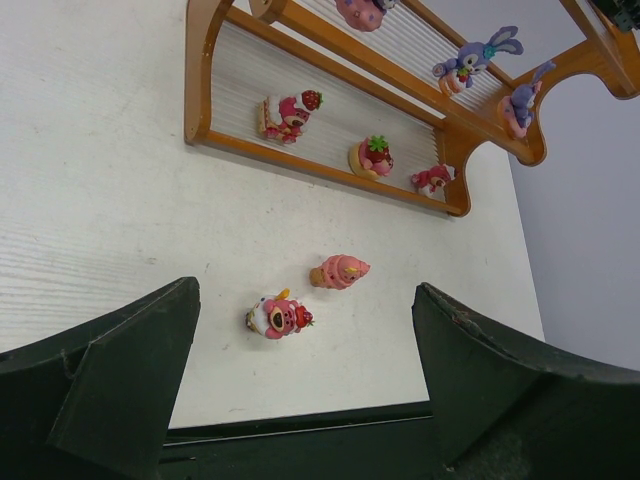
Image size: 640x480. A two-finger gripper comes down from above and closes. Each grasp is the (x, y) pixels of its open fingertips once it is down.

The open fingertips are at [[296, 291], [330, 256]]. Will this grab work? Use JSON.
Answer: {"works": false, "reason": "finger_hits_object"}

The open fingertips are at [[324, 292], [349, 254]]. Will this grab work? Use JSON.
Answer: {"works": true}

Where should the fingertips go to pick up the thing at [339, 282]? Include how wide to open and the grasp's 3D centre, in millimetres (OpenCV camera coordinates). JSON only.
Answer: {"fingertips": [[321, 256], [352, 288]], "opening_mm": 52, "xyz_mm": [21, 30, 427]}

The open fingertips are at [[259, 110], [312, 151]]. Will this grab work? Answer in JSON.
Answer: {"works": false, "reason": "misses"}

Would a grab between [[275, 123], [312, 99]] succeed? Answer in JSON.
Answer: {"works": true}

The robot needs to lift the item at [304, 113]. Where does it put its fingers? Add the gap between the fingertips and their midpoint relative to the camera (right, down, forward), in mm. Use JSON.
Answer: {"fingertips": [[274, 90], [313, 128]], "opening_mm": 59, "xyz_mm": [-25, -148, 433]}

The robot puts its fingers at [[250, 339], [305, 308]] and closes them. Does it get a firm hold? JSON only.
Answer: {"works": true}

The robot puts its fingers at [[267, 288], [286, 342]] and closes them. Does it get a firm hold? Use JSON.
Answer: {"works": true}

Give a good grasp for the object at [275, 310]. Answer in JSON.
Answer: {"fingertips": [[259, 274], [295, 357]]}

